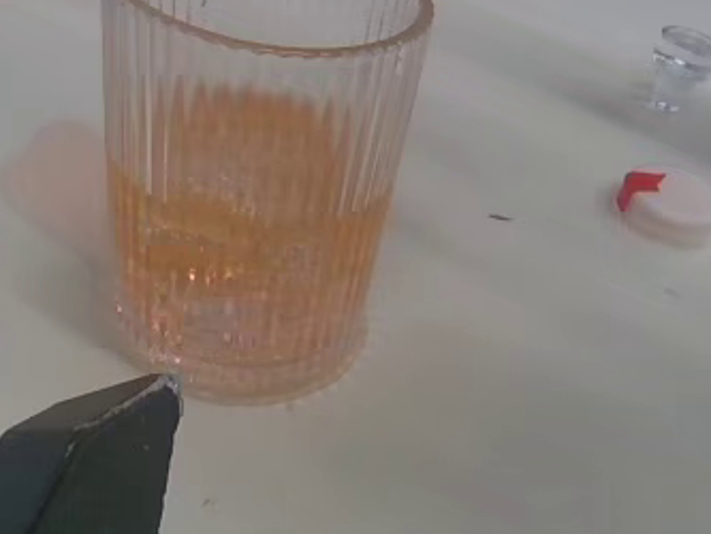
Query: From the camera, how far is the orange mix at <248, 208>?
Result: 0.179m.
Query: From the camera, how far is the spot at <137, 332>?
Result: 0.211m.
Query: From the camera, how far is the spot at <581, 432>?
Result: 0.220m.
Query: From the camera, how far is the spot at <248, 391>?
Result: 0.211m.
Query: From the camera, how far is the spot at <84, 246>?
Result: 0.246m.
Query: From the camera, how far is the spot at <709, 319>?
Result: 0.267m.
